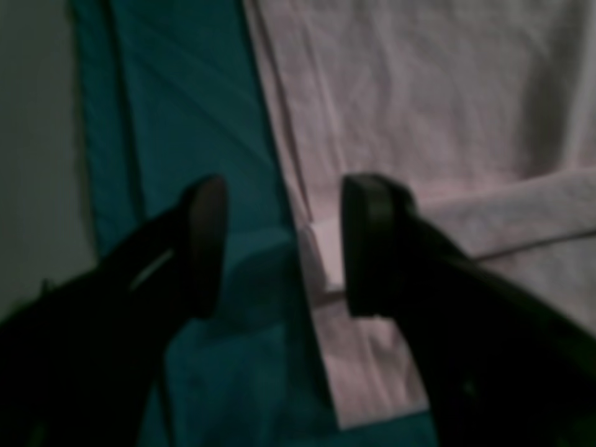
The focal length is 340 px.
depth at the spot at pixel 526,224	19 cm
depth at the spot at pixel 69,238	19 cm
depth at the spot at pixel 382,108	20 cm
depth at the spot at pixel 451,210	19 cm
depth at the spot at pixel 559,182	19 cm
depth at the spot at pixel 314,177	19 cm
